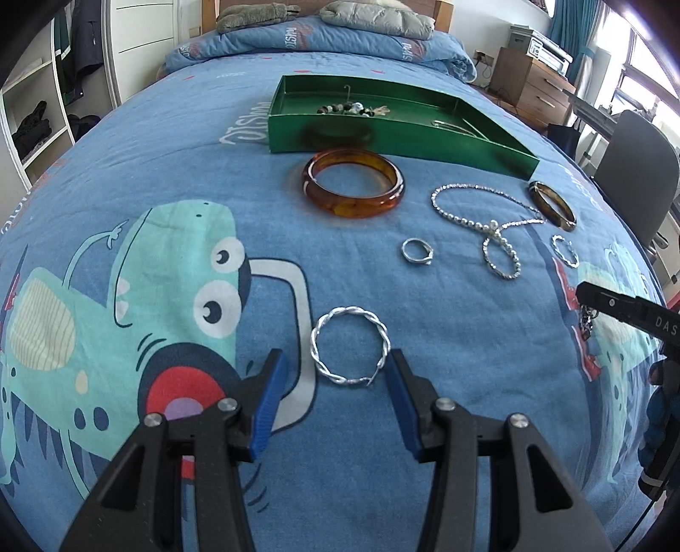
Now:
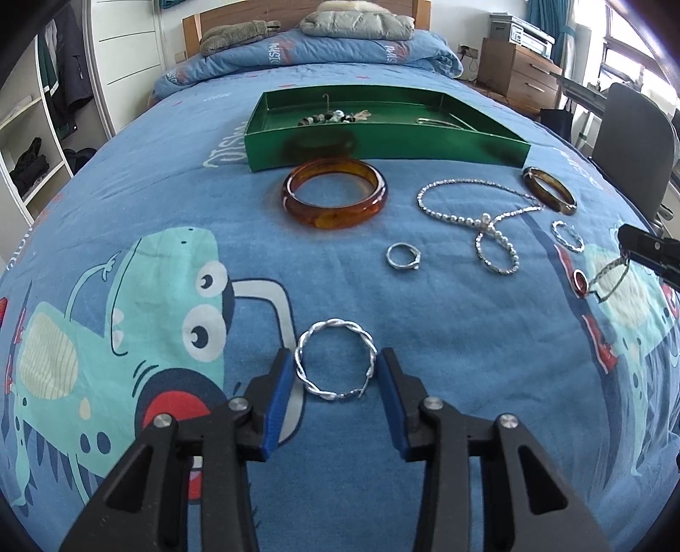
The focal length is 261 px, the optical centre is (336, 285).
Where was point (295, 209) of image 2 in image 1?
[315, 194]
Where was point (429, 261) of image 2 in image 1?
[440, 259]
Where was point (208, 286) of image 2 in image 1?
[224, 262]
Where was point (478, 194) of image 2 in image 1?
[487, 201]
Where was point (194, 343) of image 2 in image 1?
[206, 318]
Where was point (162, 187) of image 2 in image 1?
[174, 159]
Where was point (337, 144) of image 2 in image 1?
[355, 135]
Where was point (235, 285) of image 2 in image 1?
[252, 263]
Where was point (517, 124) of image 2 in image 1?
[525, 137]
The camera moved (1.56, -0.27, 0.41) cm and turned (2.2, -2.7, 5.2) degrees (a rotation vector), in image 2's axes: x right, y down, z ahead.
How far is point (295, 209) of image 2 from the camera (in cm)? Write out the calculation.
Match in image 1: (315, 194)
Lens distortion: small
Corrected for the turn = (315, 194) rotated by (-2.2, 2.7, -5.2) degrees = (320, 207)
Shift in x = 320 - 295 = 25 px
Pixels from centre = 320 - 336 = -16 px
Depth = (focal length · move right - pixels from centre · move ahead) / shift = (261 · 1.56 - (-16) · 0.41) / 25 = (407.16 - (-6.56)) / 25 = 413.72 / 25 = 16.5 cm
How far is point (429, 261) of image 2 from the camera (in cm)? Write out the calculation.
Match in image 1: (440, 259)
Lens distortion: small
Corrected for the turn = (440, 259) rotated by (-2.2, 2.7, -5.2) degrees = (452, 259)
Shift in x = 452 - 429 = 23 px
Pixels from centre = 452 - 336 = 116 px
Depth = (focal length · move right - pixels from centre · move ahead) / shift = (261 · 1.56 - 116 · 0.41) / 23 = (407.16 - 47.56) / 23 = 359.6 / 23 = 15.6 cm
